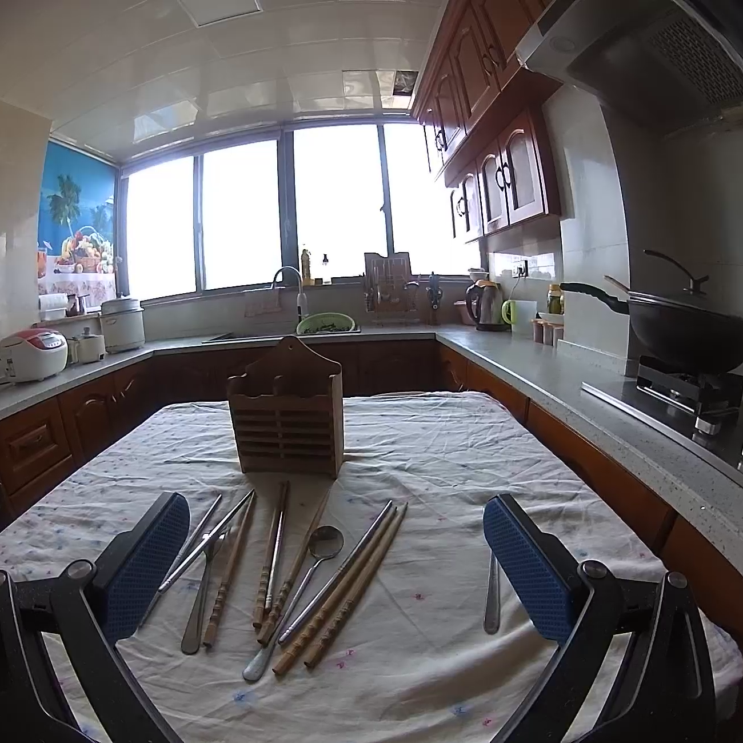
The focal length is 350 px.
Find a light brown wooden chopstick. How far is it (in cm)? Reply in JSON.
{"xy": [332, 630], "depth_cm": 22.0}
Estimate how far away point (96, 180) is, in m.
1.747
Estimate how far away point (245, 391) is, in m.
0.489
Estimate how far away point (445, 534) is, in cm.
32.7
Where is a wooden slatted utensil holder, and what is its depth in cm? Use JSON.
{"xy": [287, 398], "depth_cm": 44.6}
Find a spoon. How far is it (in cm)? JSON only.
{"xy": [326, 543], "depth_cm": 31.7}
